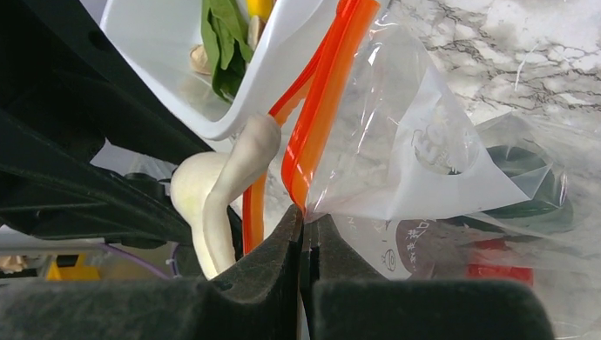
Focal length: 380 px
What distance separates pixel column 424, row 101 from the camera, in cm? 13.5
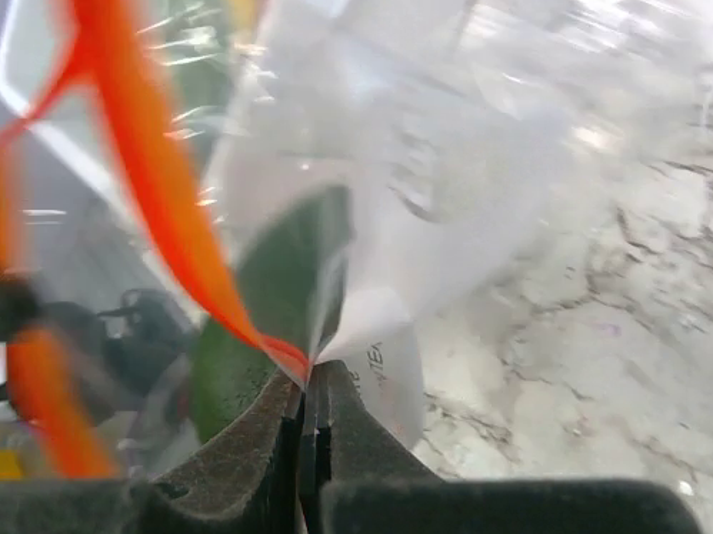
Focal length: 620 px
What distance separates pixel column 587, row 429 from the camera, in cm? 30.2
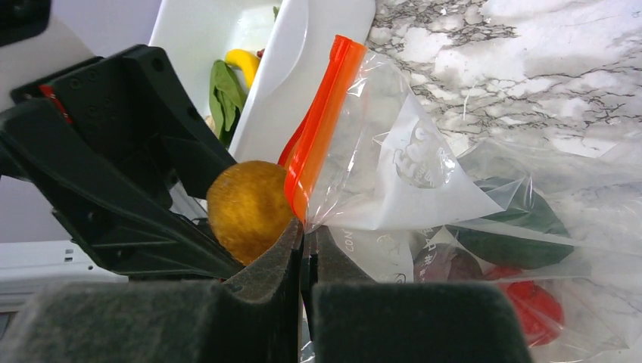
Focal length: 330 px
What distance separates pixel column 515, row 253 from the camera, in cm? 26.0
